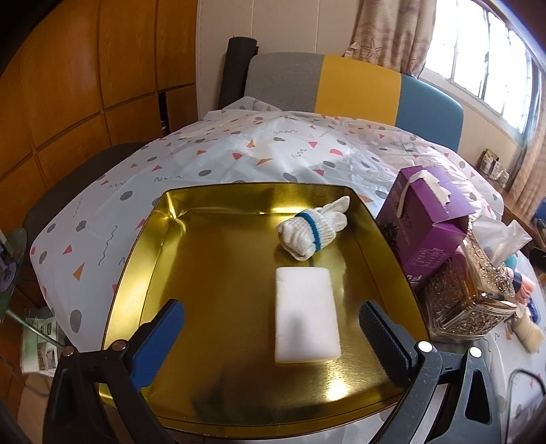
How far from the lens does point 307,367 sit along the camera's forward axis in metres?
0.166

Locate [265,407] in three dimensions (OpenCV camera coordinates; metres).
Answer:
(-0.005, 0.146, 0.138)

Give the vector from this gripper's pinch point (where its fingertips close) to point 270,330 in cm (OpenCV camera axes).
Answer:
(-0.1, 5.6, 6.2)

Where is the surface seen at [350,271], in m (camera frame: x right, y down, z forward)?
(0.099, 0.041, 0.246)

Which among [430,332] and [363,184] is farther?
[363,184]

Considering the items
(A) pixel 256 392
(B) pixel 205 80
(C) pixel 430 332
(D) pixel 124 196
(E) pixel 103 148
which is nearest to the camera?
(A) pixel 256 392

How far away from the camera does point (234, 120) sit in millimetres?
729

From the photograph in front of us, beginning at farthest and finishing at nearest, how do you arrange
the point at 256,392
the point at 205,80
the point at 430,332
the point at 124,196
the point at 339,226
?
the point at 205,80 → the point at 124,196 → the point at 339,226 → the point at 430,332 → the point at 256,392

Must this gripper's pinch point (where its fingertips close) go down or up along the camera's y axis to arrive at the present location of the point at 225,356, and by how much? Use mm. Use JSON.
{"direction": "down", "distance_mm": 75}

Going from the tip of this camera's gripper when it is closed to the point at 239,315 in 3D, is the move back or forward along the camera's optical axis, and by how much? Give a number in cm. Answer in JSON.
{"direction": "forward", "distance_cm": 7.2}

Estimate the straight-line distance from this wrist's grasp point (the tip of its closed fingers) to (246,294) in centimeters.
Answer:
9.8

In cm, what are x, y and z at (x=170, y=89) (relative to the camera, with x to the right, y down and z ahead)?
(-62.4, -92.5, 94.3)

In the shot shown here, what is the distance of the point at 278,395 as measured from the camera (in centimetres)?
14.7

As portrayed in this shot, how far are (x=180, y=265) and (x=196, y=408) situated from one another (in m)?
0.168

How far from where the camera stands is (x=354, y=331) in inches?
7.54

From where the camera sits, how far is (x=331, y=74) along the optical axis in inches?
28.46

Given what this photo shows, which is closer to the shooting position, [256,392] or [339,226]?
[256,392]

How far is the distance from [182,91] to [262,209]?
4.297 ft

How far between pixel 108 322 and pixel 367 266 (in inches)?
11.55

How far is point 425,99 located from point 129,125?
57.83 inches

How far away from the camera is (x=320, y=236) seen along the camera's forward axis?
0.235 metres

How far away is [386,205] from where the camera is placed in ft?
0.791

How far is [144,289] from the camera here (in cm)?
20.5

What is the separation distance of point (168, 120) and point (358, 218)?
1.283 meters

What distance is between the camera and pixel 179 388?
142mm

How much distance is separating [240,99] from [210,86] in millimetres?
487
